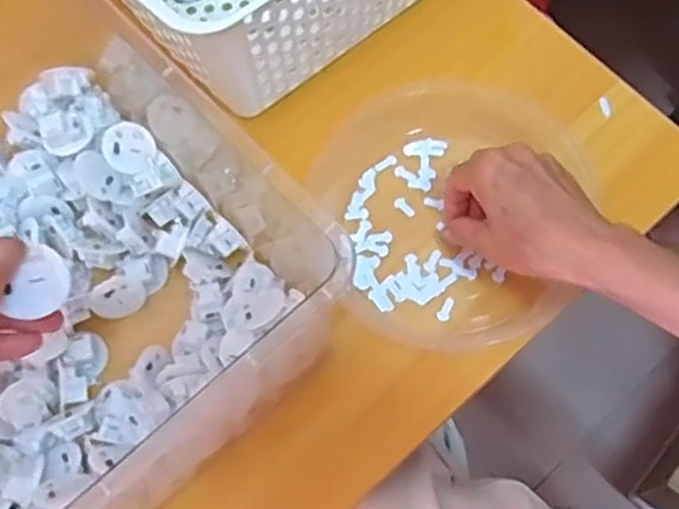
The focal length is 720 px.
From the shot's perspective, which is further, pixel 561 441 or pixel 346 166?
pixel 561 441

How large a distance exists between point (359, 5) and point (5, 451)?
1.183 feet

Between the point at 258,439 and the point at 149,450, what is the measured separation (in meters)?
0.10

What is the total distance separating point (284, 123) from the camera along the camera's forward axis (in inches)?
21.04

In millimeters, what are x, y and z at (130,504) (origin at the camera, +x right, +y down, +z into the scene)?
(-116, 142, 412)

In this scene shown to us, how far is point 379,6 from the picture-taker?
1.740 feet

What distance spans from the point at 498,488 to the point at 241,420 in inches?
7.28

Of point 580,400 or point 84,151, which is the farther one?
point 580,400

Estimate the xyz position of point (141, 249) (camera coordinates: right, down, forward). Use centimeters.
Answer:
(-12.7, -0.2, 48.8)

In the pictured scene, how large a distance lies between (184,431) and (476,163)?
228mm

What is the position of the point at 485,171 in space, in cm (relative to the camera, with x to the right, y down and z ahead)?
(8.6, -4.8, 41.4)

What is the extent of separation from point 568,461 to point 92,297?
0.66 m

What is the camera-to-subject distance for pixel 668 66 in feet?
3.32

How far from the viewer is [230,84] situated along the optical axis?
527mm

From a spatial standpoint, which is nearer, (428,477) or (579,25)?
(428,477)

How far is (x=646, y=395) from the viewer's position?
85.2 centimetres

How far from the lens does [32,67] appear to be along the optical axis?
2.137 feet

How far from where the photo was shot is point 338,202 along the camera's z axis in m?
0.51

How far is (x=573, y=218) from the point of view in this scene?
0.39 metres

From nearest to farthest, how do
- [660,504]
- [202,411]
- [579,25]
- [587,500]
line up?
[202,411]
[660,504]
[587,500]
[579,25]

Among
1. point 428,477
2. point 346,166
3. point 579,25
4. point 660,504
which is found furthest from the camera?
point 579,25

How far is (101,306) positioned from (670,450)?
70.1 cm

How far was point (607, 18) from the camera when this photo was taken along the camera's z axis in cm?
102.2
